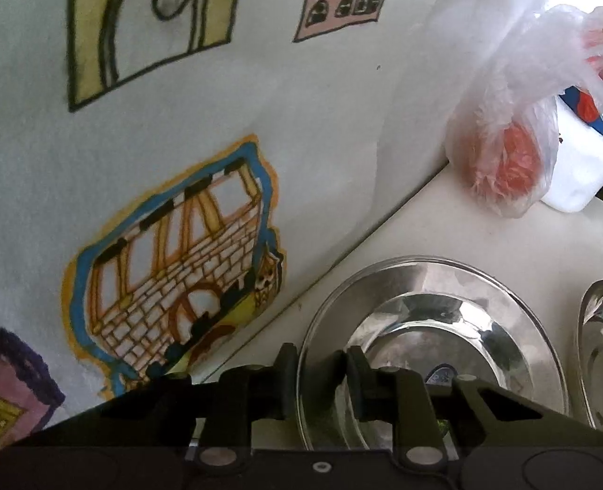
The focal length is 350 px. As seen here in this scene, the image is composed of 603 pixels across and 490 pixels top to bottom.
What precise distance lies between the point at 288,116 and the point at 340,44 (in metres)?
0.025

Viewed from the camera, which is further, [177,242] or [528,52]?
[528,52]

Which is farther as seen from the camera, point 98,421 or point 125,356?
point 125,356

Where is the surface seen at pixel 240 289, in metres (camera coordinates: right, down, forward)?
(-0.022, 0.016, 0.124)

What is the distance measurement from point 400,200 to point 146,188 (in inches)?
7.83

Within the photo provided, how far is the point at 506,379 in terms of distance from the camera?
0.549ft

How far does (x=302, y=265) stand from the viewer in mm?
153

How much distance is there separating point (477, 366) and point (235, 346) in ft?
0.441

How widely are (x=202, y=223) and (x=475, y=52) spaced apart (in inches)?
7.36

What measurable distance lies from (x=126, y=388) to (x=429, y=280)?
15.9 cm

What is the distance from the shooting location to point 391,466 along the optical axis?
0.175 feet

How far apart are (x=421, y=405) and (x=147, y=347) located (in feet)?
0.261

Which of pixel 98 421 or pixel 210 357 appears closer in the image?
pixel 98 421

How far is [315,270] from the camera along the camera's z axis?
16.8cm

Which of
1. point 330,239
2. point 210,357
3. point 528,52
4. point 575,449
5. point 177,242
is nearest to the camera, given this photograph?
point 575,449

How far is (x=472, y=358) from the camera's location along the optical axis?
0.177 metres

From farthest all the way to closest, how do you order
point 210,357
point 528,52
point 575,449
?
point 528,52, point 210,357, point 575,449

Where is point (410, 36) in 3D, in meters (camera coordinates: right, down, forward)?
(0.037, -0.075, 0.105)

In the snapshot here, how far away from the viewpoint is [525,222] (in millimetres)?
270

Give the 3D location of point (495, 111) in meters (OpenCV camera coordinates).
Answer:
(0.144, -0.104, 0.223)

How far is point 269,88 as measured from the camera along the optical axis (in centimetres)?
7.6

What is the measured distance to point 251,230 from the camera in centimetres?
11.0

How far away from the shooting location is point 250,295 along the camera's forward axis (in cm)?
13.2
